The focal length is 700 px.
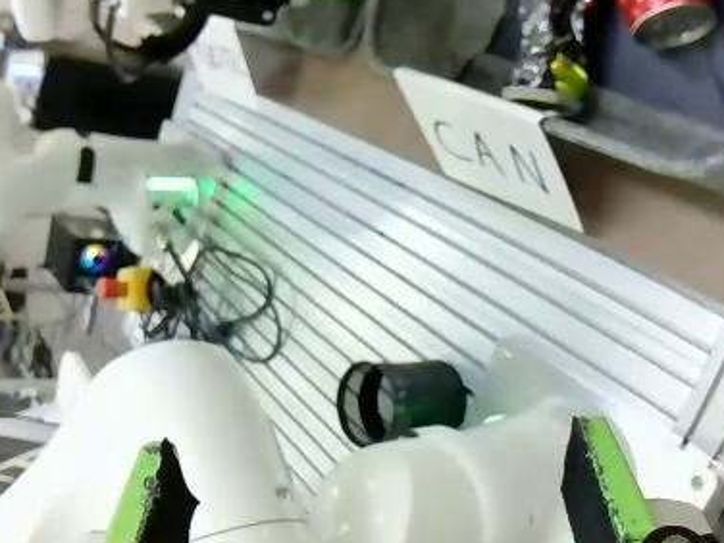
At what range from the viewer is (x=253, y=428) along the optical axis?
370 millimetres

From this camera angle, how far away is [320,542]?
0.367 meters

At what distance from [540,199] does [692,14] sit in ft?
0.476

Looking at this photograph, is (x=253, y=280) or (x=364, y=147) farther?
(x=253, y=280)

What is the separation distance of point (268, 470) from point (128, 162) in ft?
2.573

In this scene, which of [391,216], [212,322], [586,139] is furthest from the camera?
[212,322]

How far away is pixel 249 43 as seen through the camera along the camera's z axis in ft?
2.340

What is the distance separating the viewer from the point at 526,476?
46.1 cm

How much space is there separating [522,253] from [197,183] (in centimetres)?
61.3

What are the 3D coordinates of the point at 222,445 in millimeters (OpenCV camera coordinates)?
(-71, 89, 346)

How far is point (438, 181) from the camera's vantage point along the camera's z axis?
2.397ft

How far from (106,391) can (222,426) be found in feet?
0.207

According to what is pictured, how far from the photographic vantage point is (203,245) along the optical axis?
3.539 ft

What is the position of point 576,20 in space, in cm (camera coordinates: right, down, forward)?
(13.2, -15.5, 40.1)

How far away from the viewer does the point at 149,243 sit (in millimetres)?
1100

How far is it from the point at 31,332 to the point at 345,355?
3727 millimetres

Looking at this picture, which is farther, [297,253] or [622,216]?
[297,253]

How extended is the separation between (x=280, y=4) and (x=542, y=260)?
34.5cm

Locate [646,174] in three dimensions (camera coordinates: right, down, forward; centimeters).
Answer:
(17.3, -5.9, 40.3)

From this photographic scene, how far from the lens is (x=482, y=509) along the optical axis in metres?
0.424

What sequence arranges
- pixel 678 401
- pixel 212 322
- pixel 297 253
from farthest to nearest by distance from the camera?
pixel 212 322 > pixel 297 253 > pixel 678 401

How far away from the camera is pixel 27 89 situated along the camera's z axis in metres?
1.902

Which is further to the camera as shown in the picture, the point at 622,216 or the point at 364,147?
the point at 364,147
